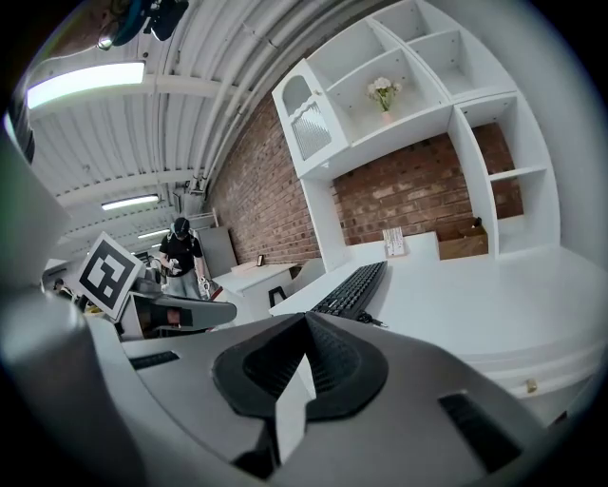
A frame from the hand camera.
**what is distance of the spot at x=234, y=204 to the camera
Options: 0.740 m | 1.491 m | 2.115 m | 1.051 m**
2.115 m

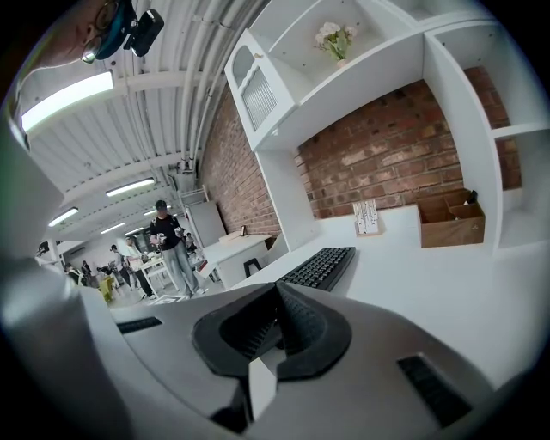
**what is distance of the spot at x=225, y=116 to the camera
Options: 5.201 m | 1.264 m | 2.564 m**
1.264 m

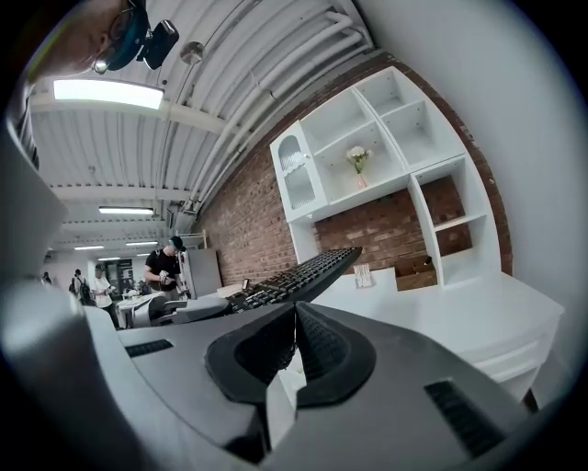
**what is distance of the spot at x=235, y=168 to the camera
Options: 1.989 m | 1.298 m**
1.989 m

